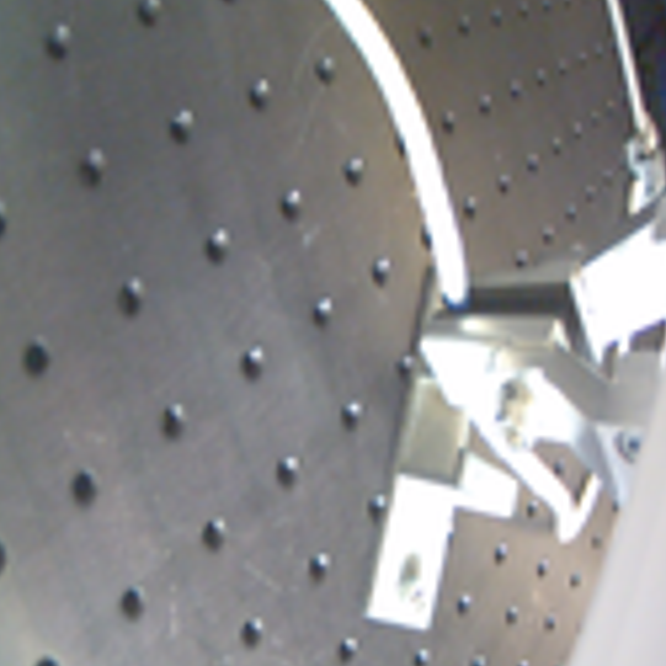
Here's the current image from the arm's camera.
> What's the z-distance of the spot at (167, 652) from the camera?
A. 8.7 cm
B. 12.6 cm
B
> What's the z-distance of the spot at (194, 93) from the camera?
A. 24.7 cm
B. 83.6 cm
C. 13.4 cm
D. 45.4 cm
C
> What's the z-distance of the spot at (322, 348) from the camera?
A. 15.7 cm
B. 30.3 cm
A
> What's the z-distance of the spot at (119, 482) from the camera?
A. 30.4 cm
B. 19.2 cm
C. 12.1 cm
C
> What's the z-distance of the spot at (247, 402) from the camera?
A. 22.3 cm
B. 14.2 cm
B
